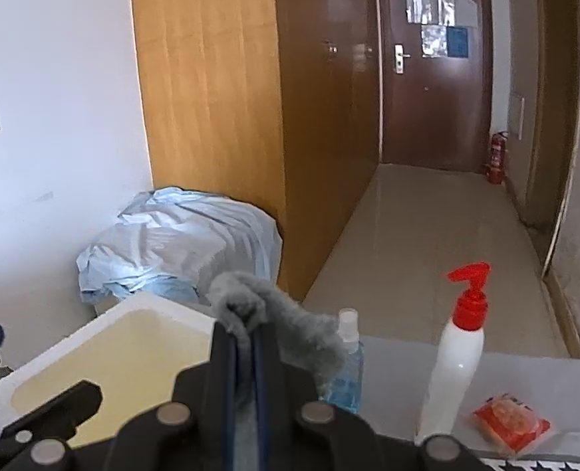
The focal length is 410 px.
From where this photo was taken, how far away is the point at 443,450? Answer in m. Leave out the unit.
Answer: 0.07
what is distance of the point at 569,276 to the camera
Answer in m. Leave out the unit.
Answer: 1.57
Work out how far the point at 416,406 is from the camera's viewpoint. Answer in m. Leave out the unit.
Answer: 0.41
Depth estimate for the point at 298,207, please. Answer in m. Leave out the unit.
Answer: 1.60
From the camera, how far is the point at 515,139? Answer in m. Leave out the unit.
Answer: 2.86
